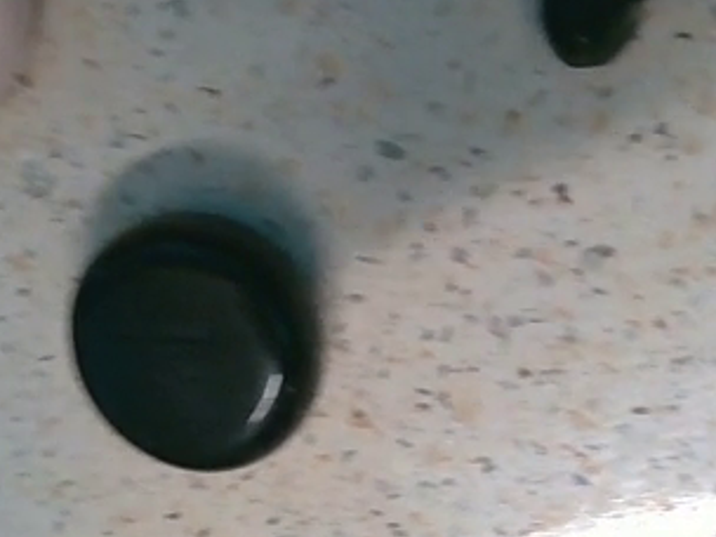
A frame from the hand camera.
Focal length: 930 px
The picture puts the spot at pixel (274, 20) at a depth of 0.159 m.
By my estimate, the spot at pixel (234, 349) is 0.158 m from the camera.
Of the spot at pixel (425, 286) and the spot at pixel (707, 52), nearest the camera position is the spot at pixel (707, 52).
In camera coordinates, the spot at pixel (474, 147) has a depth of 0.157 m.
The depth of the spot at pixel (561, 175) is 0.154 m.
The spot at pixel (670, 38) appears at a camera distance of 0.144 m.
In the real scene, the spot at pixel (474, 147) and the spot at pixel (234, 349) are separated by 0.053 m, point to point.
